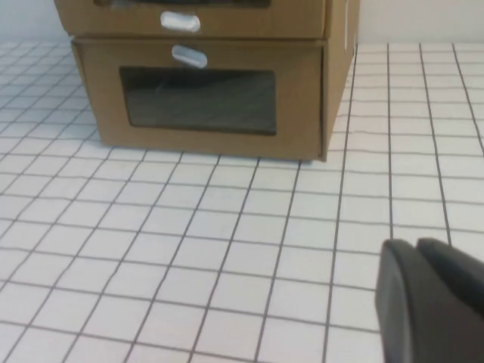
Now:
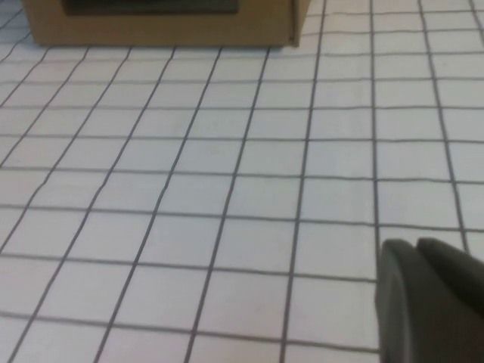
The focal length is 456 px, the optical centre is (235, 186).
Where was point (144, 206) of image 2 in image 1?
[197, 304]
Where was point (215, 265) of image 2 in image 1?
out of view
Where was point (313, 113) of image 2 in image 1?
[338, 226]
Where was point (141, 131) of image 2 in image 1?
[192, 232]
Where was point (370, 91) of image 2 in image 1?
[387, 209]
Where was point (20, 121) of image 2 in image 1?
[91, 215]
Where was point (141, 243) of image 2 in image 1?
[194, 337]
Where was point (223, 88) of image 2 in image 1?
[262, 196]
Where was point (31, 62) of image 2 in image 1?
[98, 159]
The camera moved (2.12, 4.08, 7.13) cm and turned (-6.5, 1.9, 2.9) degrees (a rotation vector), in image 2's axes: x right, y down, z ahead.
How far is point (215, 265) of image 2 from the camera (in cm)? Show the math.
Match in image 1: out of view, so can't triangulate
Depth by eye ≈ 26.6 cm
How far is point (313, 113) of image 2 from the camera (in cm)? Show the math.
Match in image 1: (338, 226)
Lens distortion: small
With the camera's turn undone = (338, 226) rotated by (6.5, -1.9, -2.9) degrees = (323, 169)
Disparity in y = 169 − 113 = 56 px
Pixels from centre = 169 − 186 = -17 px
Depth = (focal length × move down − pixels from centre × move ahead) ÷ disparity = (456 × 4.08 − (-17) × 7.13) ÷ 56 = (1860.48 − (-121.21)) ÷ 56 = 1981.69 ÷ 56 = 35.4 cm
